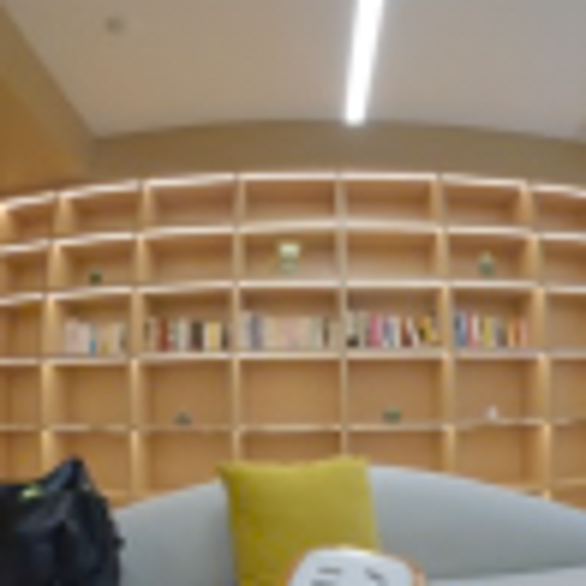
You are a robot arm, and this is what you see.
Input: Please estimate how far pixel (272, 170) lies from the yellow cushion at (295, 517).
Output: Straight-line distance, pixel (272, 170) to the yellow cushion at (295, 517): 2.08 m.
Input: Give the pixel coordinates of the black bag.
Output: (44, 553)
